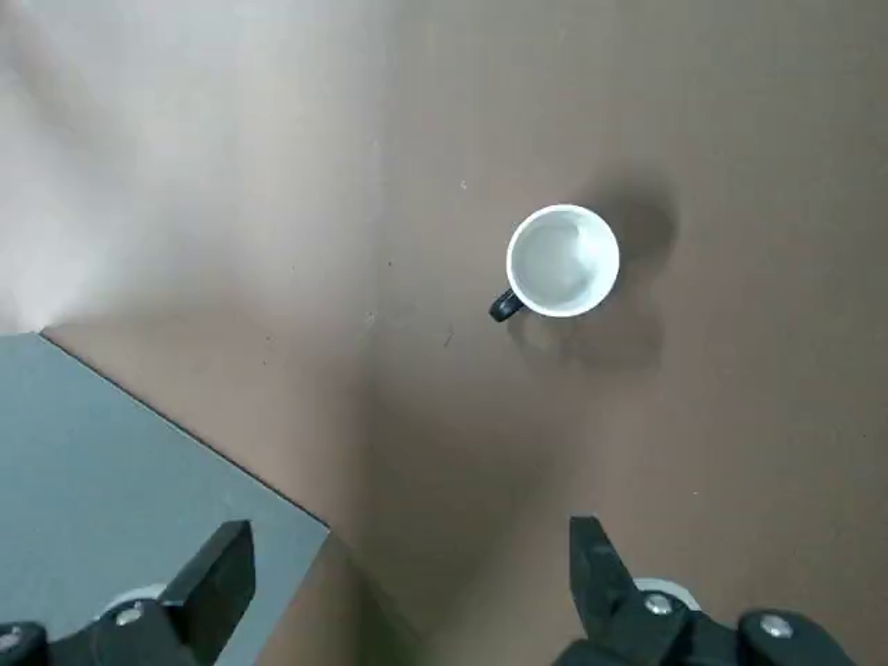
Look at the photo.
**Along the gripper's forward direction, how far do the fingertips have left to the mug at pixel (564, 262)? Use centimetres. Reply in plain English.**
Looks like 39.5cm.

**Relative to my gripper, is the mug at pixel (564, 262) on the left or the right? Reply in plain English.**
Easy: right.

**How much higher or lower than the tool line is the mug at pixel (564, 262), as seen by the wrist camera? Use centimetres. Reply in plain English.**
You need 8.2cm up.

